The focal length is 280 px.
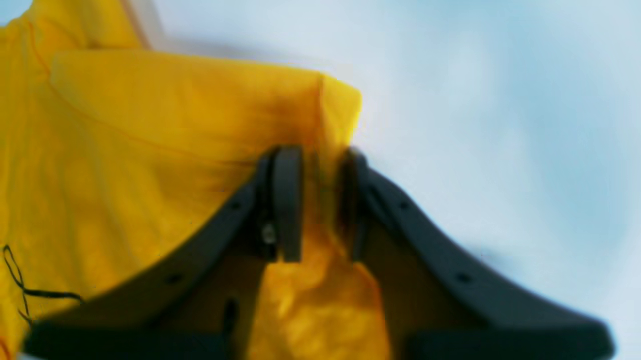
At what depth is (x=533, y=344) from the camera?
0.131ft

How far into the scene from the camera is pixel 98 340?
0.04m

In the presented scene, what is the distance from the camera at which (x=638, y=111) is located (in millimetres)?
118

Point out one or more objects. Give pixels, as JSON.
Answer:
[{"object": "T-shirt", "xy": [150, 125]}]

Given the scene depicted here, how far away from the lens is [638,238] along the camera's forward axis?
12.2 cm
